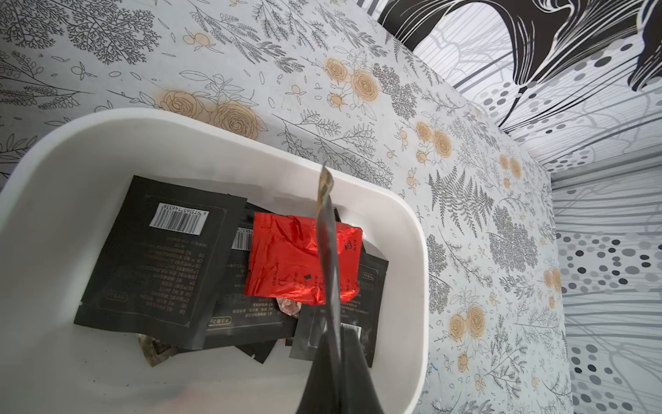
Query: Is the breadth of the black barcoded tea bag @ (150,294) smaller than 11 centimeters? Yes or no?
Result: yes
Query: How far off is the black barcoded tea bag @ (150,294) from whoever took this picture? Reply in plain English.
Result: The black barcoded tea bag @ (150,294) has a depth from the camera of 13.9 centimeters.
Query: In the actual world, the red sachet @ (283,262) is how far from the black barcoded tea bag @ (150,294)? Reply in plain English.
Result: The straight-line distance between the red sachet @ (283,262) and the black barcoded tea bag @ (150,294) is 8.0 centimeters.
Query: What's the distance from my viewpoint to the red sachet? Reply in plain English.
Result: From where the picture was taken, the red sachet is about 16.2 centimeters away.
